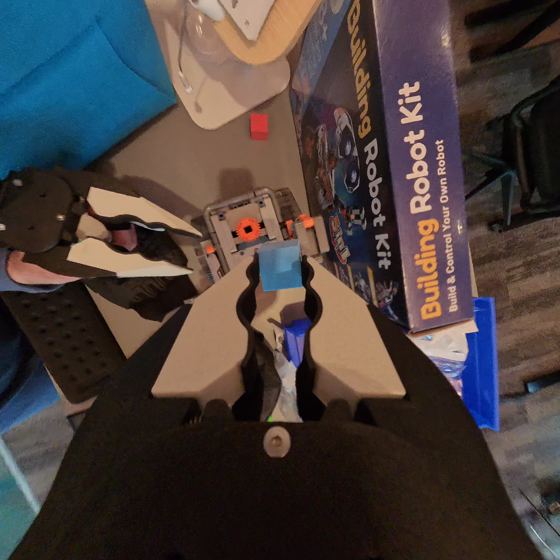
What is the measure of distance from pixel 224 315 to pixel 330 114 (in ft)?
0.820

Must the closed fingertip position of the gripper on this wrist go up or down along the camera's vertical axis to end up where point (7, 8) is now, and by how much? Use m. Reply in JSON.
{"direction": "up", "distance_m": 0.175}

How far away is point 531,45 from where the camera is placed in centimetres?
141.6

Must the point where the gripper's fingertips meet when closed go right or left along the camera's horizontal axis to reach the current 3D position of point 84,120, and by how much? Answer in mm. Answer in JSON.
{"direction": "left", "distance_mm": 218}

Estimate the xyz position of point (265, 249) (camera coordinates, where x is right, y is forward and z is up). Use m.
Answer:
(-0.008, 0.140, 0.018)

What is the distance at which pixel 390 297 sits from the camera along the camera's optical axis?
20.4 cm

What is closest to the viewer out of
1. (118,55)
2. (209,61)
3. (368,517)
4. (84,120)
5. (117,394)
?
(368,517)

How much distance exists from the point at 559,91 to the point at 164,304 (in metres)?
1.540

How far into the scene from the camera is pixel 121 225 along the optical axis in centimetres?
25.8

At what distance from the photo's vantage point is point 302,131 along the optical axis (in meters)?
0.338

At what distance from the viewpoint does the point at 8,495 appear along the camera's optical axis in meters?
1.515

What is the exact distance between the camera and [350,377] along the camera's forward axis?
0.067 metres

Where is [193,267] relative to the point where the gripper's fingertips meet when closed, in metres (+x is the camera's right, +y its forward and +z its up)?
(-0.144, 0.235, 0.006)

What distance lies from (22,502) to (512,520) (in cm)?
267.1

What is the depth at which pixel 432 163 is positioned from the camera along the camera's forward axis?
0.171 m

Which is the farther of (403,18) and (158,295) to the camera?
(158,295)

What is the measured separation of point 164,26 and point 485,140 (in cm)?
189.9

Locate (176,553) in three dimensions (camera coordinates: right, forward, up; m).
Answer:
(-0.016, 0.037, -0.043)

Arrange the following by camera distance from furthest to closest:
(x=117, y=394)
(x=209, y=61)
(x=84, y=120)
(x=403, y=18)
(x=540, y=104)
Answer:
(x=540, y=104) → (x=209, y=61) → (x=84, y=120) → (x=403, y=18) → (x=117, y=394)

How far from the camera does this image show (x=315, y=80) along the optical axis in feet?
0.852

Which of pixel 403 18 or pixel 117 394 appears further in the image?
pixel 403 18

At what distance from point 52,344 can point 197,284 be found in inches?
9.15

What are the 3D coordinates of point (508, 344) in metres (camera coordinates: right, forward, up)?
(1.617, 1.664, -0.453)

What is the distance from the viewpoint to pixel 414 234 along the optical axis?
0.581 feet

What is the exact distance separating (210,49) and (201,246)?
28.9 centimetres

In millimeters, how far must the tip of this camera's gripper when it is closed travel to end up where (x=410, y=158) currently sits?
120

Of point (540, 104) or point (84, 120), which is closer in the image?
point (84, 120)
